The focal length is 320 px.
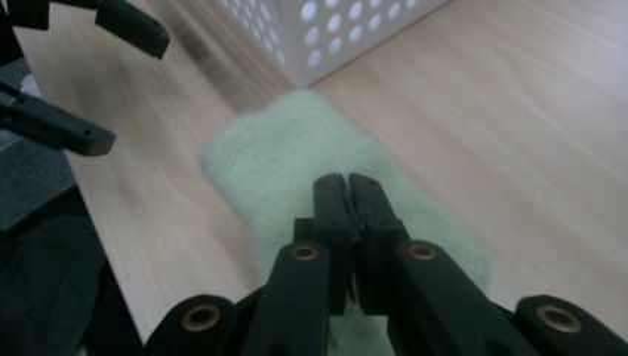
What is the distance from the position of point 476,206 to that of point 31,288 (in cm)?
33.3

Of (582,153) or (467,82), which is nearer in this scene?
(582,153)

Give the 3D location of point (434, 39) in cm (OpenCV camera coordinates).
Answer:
(8.1, -9.2, 21.3)

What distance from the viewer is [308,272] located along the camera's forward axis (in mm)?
64

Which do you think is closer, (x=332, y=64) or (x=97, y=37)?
(x=332, y=64)

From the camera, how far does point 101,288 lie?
240 mm

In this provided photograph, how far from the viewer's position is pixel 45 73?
0.25 meters

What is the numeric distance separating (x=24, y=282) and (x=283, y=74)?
271 millimetres

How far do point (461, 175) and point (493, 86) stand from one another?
0.07 metres

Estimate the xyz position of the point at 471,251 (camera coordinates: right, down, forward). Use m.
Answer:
(0.070, 0.032, 0.141)

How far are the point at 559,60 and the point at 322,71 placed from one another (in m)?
0.14

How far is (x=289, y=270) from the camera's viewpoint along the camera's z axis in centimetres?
6.5

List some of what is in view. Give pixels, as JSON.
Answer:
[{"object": "green cloth", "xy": [274, 149]}]

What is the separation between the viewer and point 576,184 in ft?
0.52

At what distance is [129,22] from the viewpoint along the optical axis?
7.66 inches

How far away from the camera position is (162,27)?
20.2 cm

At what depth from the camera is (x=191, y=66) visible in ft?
0.76

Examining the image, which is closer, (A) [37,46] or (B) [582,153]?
(B) [582,153]
